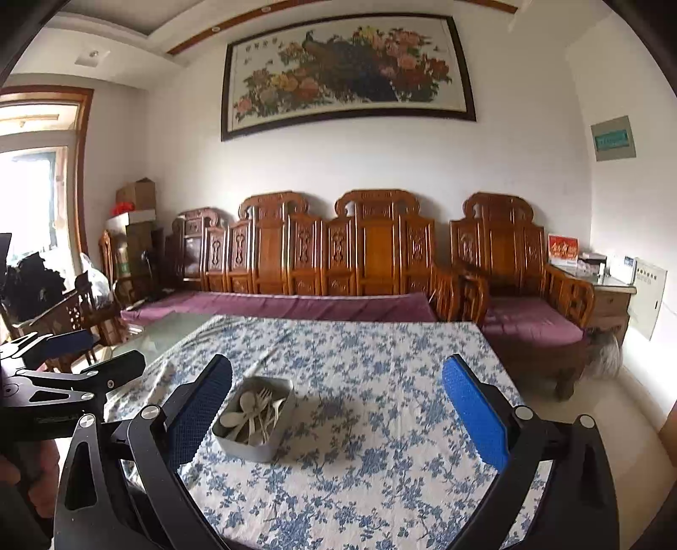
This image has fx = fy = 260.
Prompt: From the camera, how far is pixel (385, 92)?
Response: 132.5 centimetres.

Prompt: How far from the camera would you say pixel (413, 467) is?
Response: 36.5 centimetres.

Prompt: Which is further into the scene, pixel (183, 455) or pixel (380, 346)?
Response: Pixel (380, 346).

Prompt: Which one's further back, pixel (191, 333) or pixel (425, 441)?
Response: Pixel (191, 333).

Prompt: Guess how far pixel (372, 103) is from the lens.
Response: 136.6 centimetres.

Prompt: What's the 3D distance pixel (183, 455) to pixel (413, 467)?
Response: 44.0 centimetres.

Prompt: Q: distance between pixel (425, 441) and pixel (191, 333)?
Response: 89.6 centimetres.

